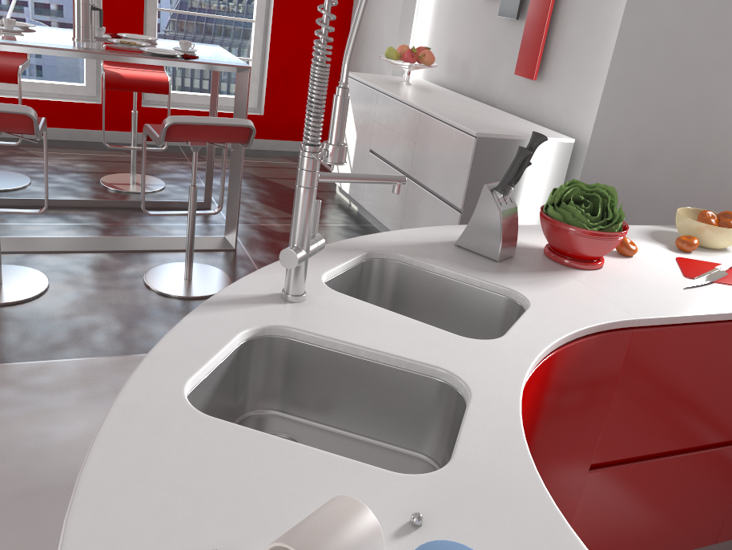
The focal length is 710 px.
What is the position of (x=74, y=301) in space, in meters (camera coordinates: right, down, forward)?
(-1.28, 0.12, 3.13)

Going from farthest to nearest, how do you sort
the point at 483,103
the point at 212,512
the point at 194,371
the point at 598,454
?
1. the point at 483,103
2. the point at 598,454
3. the point at 194,371
4. the point at 212,512

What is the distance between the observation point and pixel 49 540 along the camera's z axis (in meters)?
1.89

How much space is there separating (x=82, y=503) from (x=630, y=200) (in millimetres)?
2868

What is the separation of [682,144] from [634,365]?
163cm

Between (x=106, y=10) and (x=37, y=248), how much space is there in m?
2.56

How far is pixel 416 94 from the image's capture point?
4.41 meters

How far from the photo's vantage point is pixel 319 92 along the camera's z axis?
1.25 metres

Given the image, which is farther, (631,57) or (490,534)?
(631,57)

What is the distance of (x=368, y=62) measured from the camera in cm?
574

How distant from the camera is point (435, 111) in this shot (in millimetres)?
3869

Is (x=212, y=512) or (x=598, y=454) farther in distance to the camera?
(x=598, y=454)

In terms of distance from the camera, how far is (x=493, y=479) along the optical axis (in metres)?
0.97

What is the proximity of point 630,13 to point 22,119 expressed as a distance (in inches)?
102

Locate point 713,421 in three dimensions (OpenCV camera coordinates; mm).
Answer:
(908, 381, 1851)

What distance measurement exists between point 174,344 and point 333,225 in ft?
11.3

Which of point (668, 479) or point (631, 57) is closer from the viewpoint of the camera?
point (668, 479)

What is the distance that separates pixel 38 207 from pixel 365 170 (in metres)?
2.00

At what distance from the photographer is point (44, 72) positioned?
17.8 feet

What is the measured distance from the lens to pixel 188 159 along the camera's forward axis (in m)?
5.56

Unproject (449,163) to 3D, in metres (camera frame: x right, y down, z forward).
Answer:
(0.44, -0.58, 3.70)

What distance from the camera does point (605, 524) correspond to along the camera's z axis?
1.85m

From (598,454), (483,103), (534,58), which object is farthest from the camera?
(483,103)
